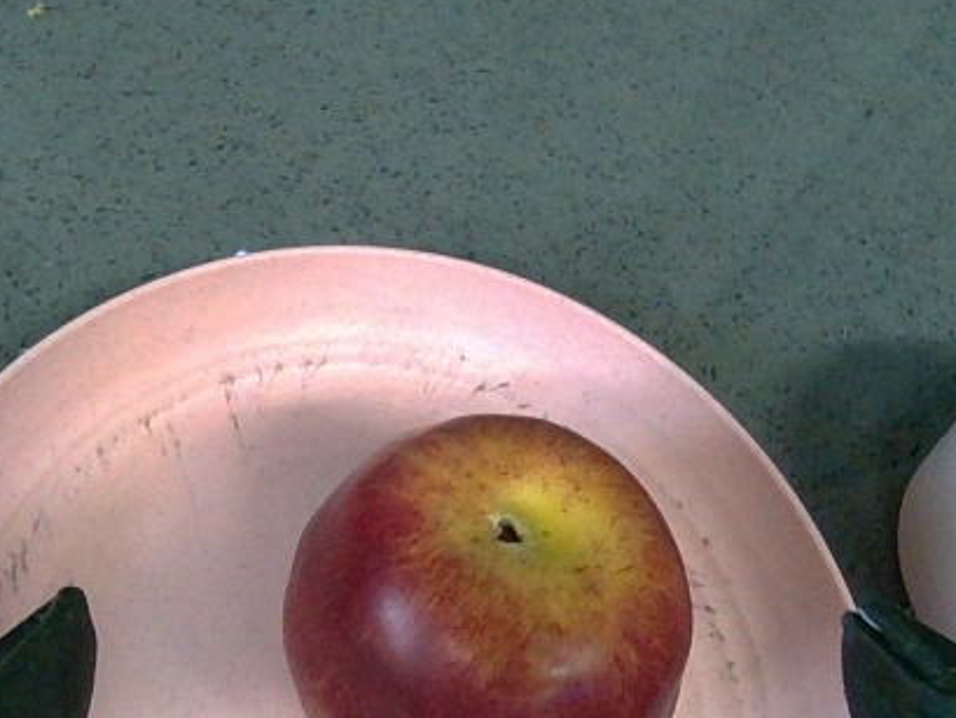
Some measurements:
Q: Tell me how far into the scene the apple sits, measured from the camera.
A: 15.3 centimeters
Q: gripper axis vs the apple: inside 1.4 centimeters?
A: No
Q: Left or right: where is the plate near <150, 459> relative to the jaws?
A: Left
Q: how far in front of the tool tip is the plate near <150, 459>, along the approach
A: 12.1 centimeters
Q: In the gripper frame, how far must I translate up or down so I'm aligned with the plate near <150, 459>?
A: Down 5.3 centimeters
